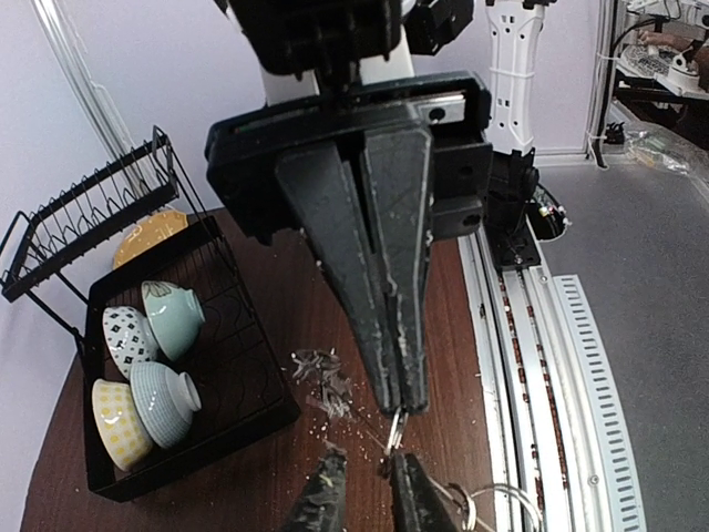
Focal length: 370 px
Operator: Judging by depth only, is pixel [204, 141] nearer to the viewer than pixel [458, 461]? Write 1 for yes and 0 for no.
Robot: 0
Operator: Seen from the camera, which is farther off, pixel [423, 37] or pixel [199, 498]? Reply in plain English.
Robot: Depth comparison of pixel [423, 37] and pixel [199, 498]: the farther is pixel [199, 498].
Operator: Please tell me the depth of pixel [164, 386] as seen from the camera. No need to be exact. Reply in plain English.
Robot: From the lens, pixel [164, 386] is about 0.36 m away.
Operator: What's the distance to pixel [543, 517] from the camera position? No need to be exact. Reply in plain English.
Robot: The camera sees pixel [543, 517] at a depth of 0.29 m.
